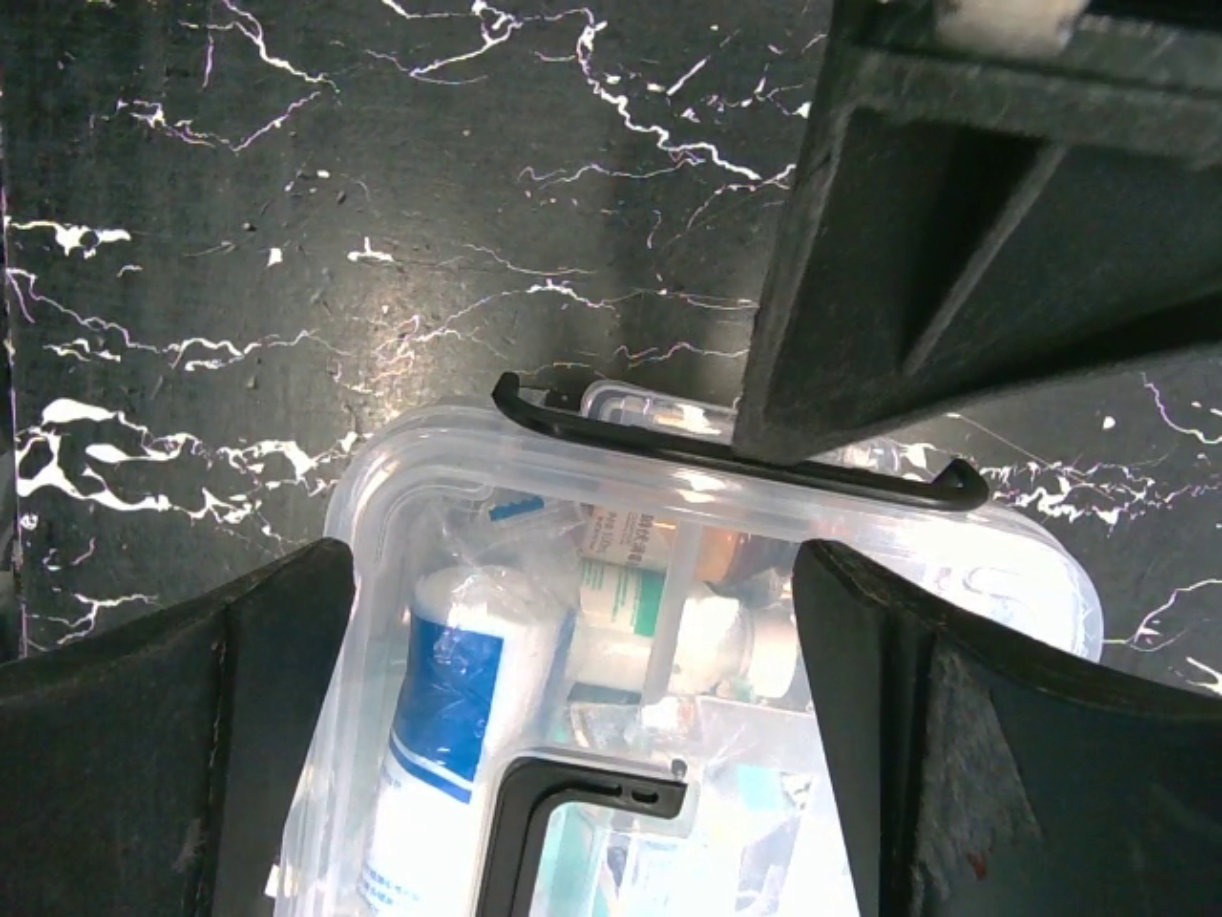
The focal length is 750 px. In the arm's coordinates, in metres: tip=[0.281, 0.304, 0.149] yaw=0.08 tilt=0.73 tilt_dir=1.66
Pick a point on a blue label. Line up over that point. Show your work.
Blue label: pixel (443, 707)
Going straight down, the gripper lands at: (572, 545)
Error right in the picture ≈ -0.027 m
Error up in the picture ≈ -0.035 m
Picture right, in the arm's axes = (cos(yaw), sin(yaw)) = (cos(0.08), sin(0.08)) = (0.997, 0.080)
Picture up, in the arm's axes = (-sin(yaw), cos(yaw)) = (-0.080, 0.997)
Move = error right × picture right + error up × picture up = -0.027 × (0.997, 0.080) + (-0.035) × (-0.080, 0.997) = (-0.024, -0.037) m
New position = tip + move = (0.281, 0.304) + (-0.024, -0.037) = (0.257, 0.267) m
Length of the move = √((-0.024)² + (-0.037)²) = 0.044 m
Already lined up (within 0.02 m)? 0.044 ≥ 0.02, so no
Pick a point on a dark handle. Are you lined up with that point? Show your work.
Dark handle: pixel (957, 491)
Going straight down, the gripper lands at: (572, 545)
Error right in the picture ≈ 0.080 m
Error up in the picture ≈ 0.011 m
Picture right, in the arm's axes = (cos(yaw), sin(yaw)) = (cos(0.08), sin(0.08)) = (0.997, 0.080)
Picture up, in the arm's axes = (-sin(yaw), cos(yaw)) = (-0.080, 0.997)
Move = error right × picture right + error up × picture up = 0.080 × (0.997, 0.080) + 0.011 × (-0.080, 0.997) = (0.079, 0.017) m
New position = tip + move = (0.281, 0.304) + (0.079, 0.017) = (0.360, 0.321) m
Length of the move = √(0.079² + 0.017²) = 0.081 m
Lined up (within 0.02 m)? 0.081 ≥ 0.02, so no
